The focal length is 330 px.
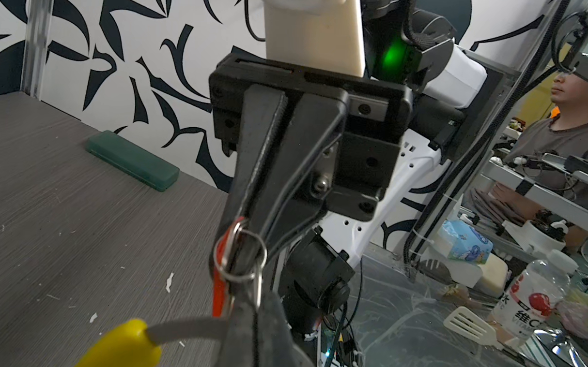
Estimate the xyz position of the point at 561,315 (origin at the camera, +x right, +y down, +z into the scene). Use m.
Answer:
(0.879, 0.393, 1.290)

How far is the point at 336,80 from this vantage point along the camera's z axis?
159mm

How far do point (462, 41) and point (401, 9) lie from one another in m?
0.519

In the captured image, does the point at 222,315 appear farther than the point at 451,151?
No

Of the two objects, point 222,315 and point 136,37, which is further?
point 136,37

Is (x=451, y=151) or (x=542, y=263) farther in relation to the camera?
(x=542, y=263)

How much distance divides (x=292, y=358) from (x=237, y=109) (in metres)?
0.120

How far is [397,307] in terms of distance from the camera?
2.276ft

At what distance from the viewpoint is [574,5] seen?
0.588 metres

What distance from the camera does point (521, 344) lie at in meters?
0.737

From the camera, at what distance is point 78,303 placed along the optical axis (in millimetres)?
408

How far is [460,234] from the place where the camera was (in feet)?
2.613

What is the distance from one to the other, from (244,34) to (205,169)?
0.330 metres

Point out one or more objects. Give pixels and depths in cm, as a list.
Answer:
- red key (218, 292): 11.9 cm
- green box (131, 159): 64.1 cm

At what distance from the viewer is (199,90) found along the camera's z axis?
727mm

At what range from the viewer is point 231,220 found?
120 millimetres

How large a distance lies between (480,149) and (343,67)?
646 mm

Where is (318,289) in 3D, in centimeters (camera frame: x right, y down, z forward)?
(3.0, 12.8, 47.1)
